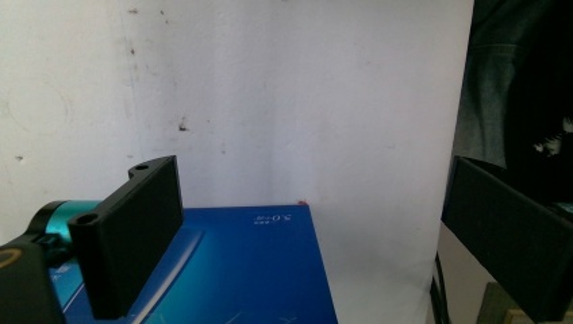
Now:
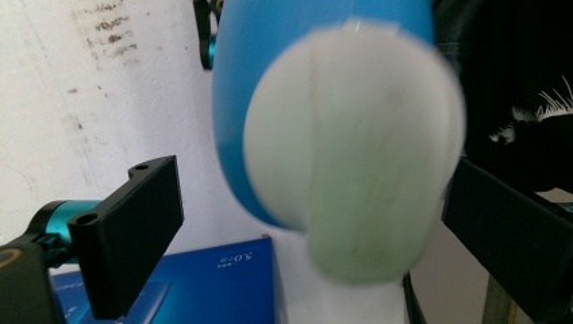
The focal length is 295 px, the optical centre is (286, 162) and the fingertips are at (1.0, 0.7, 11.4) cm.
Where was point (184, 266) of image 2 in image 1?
[217, 218]
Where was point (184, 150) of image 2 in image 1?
[237, 95]
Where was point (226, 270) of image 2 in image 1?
[263, 228]
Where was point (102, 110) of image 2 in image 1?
[159, 37]
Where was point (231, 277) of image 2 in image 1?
[268, 235]
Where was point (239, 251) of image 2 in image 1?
[277, 212]
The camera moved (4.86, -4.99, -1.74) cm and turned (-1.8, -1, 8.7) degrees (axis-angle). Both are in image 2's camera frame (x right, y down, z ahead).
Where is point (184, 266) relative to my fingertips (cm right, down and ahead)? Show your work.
In image 1: (217, 218)
Lens distortion: small
Corrected for the turn = (217, 218) rotated by (1.8, 1, -8.7) degrees = (231, 218)
Disparity in y = 218 − 266 = -48 px
Pixels from centre = 218 − 162 = 56 px
Depth = (focal length × move down − pixels from centre × move ahead) ÷ disparity = (295 × (-4.99) − 56 × (-1.74)) ÷ (-48) = (-1472.05 − (-97.44)) ÷ (-48) = -1374.61 ÷ (-48) = 28.6 cm
Right of the camera ≈ -10.0 cm
Down from the camera ≈ 10.2 cm
From the fingertips = (right, down, depth) − fingertips = (-10.0, 10.2, 28.6) − (1.0, 0.7, 11.4) = (-11.0, 9.5, 17.2) cm
Between the fingers? no
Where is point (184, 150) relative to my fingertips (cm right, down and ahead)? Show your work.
In image 1: (237, 95)
Lens distortion: small
Corrected for the turn = (237, 95) rotated by (1.8, 1, -8.7) degrees = (232, 93)
Disparity in y = 93 − 150 = -57 px
Pixels from centre = 93 − 162 = -69 px
Depth = (focal length × move down − pixels from centre × move ahead) ÷ disparity = (295 × (-4.99) − (-69) × (-1.74)) ÷ (-57) = (-1472.05 − 120.06) ÷ (-57) = -1592.11 ÷ (-57) = 27.9 cm
Right of the camera = (x − centre x) × depth ÷ focal length = (184 − 286) × 27.9 ÷ 295 = -9.6 cm
Down from the camera = (y − centre y) × depth ÷ focal length = (150 − 162) × 27.9 ÷ 295 = -1.1 cm
From the fingertips = (right, down, depth) − fingertips = (-9.6, -1.1, 27.9) − (1.0, 0.7, 11.4) = (-10.6, -1.8, 16.5) cm
Between the fingers? no
